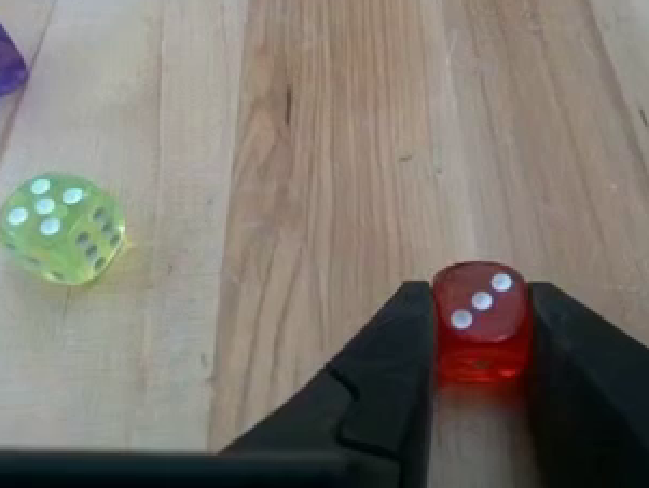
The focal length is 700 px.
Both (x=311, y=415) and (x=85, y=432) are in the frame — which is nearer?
(x=311, y=415)

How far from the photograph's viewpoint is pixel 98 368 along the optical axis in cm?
11.7

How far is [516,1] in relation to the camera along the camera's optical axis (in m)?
0.151

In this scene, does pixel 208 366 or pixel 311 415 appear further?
pixel 208 366

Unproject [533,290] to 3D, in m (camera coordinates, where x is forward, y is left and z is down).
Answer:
(0.100, -0.031, 0.007)

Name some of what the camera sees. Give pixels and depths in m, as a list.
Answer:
- tiny red die (481, 322): 0.097 m
- yellow-green die (61, 227): 0.116 m

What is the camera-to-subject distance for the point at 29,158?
0.141 metres

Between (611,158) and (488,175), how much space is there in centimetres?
2.4

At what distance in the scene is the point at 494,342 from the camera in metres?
0.097

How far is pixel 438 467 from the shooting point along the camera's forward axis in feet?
0.336

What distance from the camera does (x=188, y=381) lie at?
0.373 ft

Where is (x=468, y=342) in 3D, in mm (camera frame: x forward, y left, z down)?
(97, -20, 14)

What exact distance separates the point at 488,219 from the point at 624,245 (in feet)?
0.079

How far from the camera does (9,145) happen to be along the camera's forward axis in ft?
0.471

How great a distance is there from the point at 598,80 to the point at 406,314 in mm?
77

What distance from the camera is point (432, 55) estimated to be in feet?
0.476

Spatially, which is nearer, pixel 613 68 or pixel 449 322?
pixel 449 322

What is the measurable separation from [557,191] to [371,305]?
0.132ft
